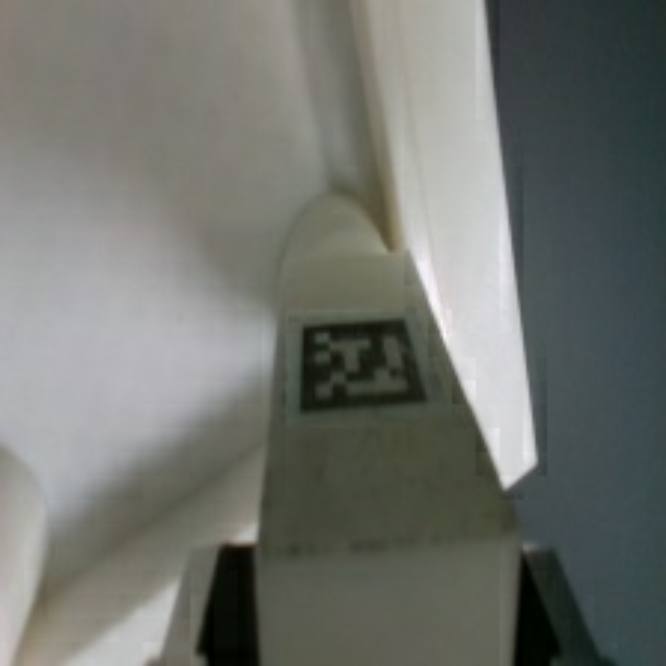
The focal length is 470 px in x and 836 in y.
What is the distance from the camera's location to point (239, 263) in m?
0.14

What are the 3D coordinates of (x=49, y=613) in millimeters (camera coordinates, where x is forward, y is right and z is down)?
(142, -87, 49)

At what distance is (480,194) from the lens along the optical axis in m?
0.12

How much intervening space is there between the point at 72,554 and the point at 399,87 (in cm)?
12.8

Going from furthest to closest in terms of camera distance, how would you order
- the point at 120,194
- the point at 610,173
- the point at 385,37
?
the point at 610,173
the point at 120,194
the point at 385,37

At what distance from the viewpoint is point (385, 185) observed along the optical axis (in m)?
0.13

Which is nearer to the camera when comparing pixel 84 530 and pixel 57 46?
pixel 57 46

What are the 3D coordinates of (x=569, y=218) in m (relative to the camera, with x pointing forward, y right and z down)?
(0.158, 0.077, -0.021)

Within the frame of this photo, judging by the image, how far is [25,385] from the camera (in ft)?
0.46

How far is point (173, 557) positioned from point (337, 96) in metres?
0.09

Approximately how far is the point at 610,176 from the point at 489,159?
6.4cm

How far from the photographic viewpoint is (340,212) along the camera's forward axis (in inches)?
5.20

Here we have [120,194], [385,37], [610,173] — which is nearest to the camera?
[385,37]

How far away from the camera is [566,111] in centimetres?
15.1

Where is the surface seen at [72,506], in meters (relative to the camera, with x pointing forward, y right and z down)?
(0.147, -0.083, 0.031)

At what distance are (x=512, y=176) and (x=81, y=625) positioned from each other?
0.15 metres

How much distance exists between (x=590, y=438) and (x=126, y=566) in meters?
0.16

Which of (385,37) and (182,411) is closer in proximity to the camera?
(385,37)

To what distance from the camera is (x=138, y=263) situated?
0.14 meters

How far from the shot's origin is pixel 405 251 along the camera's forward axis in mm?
119

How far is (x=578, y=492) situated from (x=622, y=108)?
3.15 inches

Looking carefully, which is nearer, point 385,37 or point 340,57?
point 385,37

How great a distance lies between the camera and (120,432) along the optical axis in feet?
0.48
